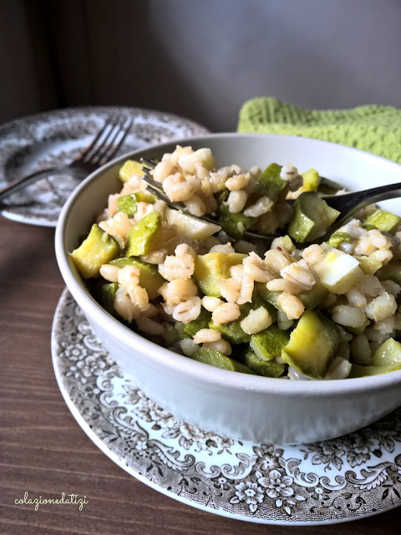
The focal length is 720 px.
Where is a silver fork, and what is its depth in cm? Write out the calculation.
Pixel: (180, 205)
Opposite edges: (144, 176), (272, 238)
Span in the image = √((272 − 144)² + (238 − 176)²) = 142 px
Real span ≈ 5.7 cm
Depth = focal length × real span / span in the image = 720 × 5.7 / 142 = 28.9 cm
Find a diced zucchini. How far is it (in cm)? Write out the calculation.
Pixel: (312, 344)
Opposite edges: (304, 374), (320, 313)
Span in the image = √((320 − 304)² + (374 − 313)²) = 63 px
Real span ≈ 2.1 cm
Depth = focal length × real span / span in the image = 720 × 2.1 / 63 = 24.0 cm
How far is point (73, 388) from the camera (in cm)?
27.7
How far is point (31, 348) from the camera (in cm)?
31.7
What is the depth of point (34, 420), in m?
0.283
